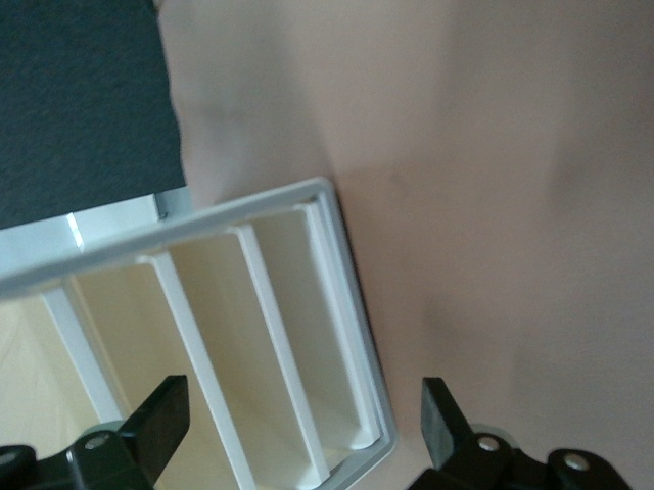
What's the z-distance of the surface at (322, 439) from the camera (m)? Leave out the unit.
0.396
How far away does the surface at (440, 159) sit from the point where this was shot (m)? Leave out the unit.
0.254
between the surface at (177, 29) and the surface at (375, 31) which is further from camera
surface at (177, 29)
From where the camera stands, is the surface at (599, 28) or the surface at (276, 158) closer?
surface at (599, 28)
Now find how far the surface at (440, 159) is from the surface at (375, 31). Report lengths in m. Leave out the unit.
0.098
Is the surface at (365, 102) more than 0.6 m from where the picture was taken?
nope
